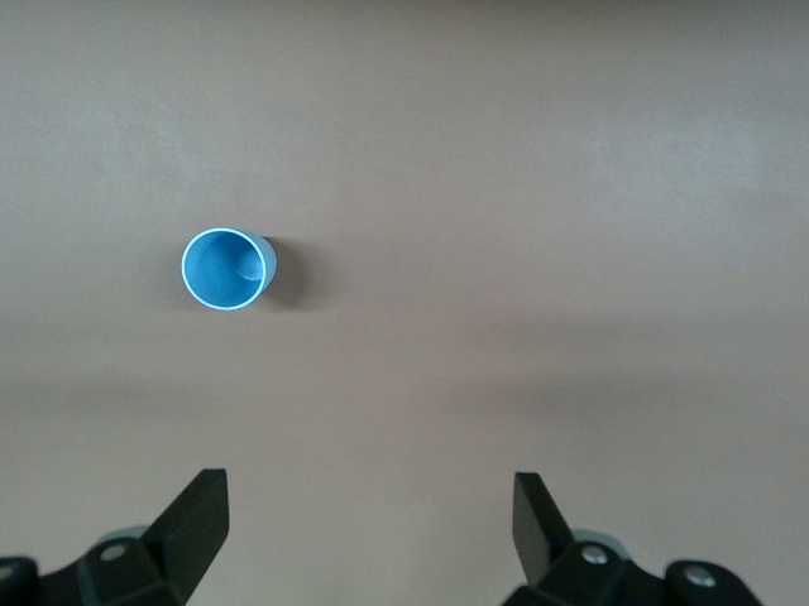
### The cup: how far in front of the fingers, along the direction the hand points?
Around 39.2 centimeters.

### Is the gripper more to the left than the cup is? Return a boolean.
False

